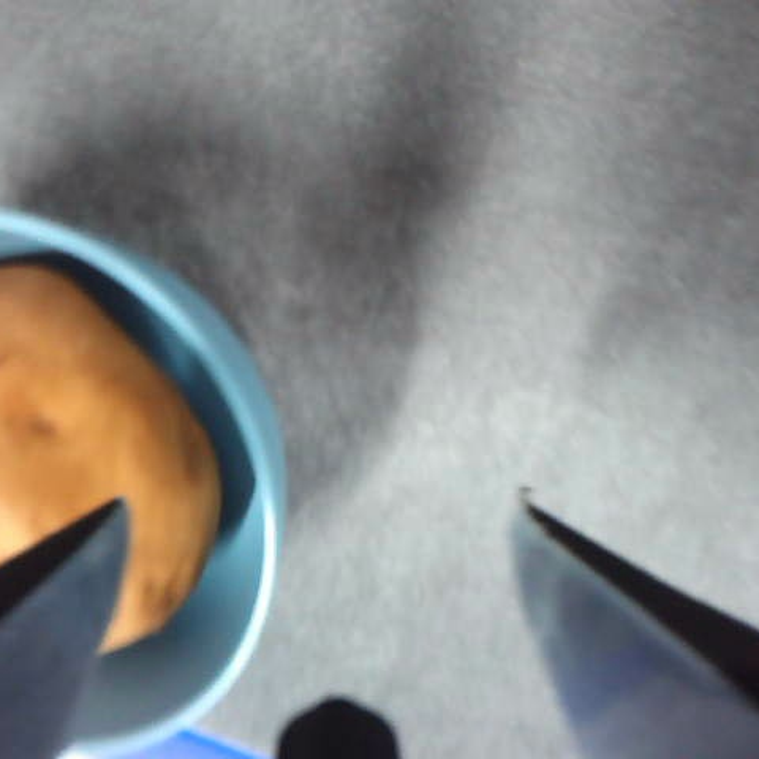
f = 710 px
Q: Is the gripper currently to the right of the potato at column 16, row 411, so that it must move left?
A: yes
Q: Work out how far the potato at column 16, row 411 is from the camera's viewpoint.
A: Roughly 14.5 cm from the viewpoint.
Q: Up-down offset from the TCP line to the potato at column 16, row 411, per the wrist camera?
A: 1.3 cm up in the tool frame.
